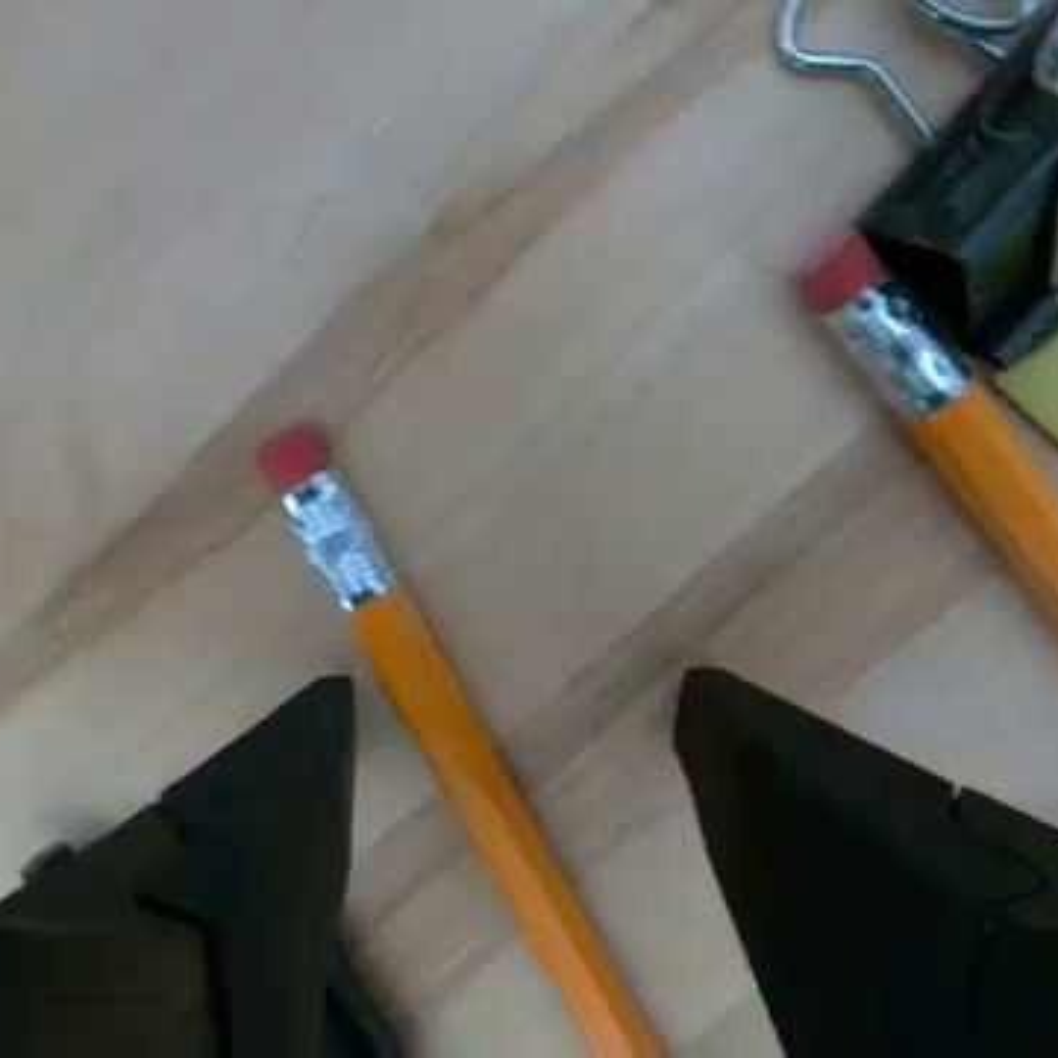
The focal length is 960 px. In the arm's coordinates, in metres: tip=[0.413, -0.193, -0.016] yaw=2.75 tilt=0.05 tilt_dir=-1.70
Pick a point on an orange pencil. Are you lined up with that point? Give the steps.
Orange pencil: pixel (418, 662)
Where the gripper would land: (515, 704)
Gap right in the picture ~ -0.011 m
Gap up in the picture ~ 0.011 m
Picture right, in the arm's axes = (cos(yaw), sin(yaw)) = (cos(2.75), sin(2.75)) = (-0.924, 0.382)
Picture up, in the arm's axes = (-sin(yaw), cos(yaw)) = (-0.382, -0.924)
Move = gap right * picture right + gap up * picture up = -0.011 * (-0.924, 0.382) + 0.011 * (-0.382, -0.924) = (0.006, -0.014) m
Target = tip + move = (0.413, -0.193) + (0.006, -0.014) = (0.419, -0.207) m
Distance to move = sqrt(0.006**2 + (-0.014)**2) = 0.015 m
Lined up (within 0.02 m)? 0.015 < 0.02, so yes
